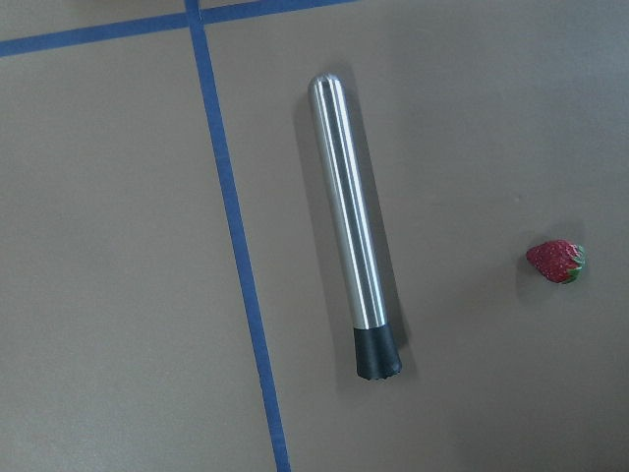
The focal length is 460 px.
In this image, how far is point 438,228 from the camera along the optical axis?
0.33 metres

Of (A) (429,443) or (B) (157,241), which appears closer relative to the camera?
(B) (157,241)

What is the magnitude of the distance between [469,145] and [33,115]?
29.9 cm

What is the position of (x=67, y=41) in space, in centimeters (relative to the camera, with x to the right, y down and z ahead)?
(-16.4, -13.0, 30.1)

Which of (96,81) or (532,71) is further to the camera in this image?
(532,71)

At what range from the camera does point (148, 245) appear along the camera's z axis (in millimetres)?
316

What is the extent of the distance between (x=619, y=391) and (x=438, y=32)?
30.5 cm

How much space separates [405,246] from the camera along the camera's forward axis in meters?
0.33

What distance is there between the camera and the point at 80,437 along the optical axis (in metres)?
0.32

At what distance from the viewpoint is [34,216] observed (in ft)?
1.01

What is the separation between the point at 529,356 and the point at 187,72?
321mm

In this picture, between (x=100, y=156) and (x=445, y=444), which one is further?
(x=445, y=444)

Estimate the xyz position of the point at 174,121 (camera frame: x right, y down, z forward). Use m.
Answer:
(-0.096, -0.080, 0.311)

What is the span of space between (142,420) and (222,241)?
14.1 centimetres

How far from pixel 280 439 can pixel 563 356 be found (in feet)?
0.73

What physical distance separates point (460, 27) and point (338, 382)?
0.878 ft

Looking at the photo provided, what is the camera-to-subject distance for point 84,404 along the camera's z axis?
0.32m

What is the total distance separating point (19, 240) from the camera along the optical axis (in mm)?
310

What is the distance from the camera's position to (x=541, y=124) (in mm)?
330

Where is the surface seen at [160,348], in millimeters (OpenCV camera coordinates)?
(-109, 78, 323)

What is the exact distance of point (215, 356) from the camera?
1.072ft
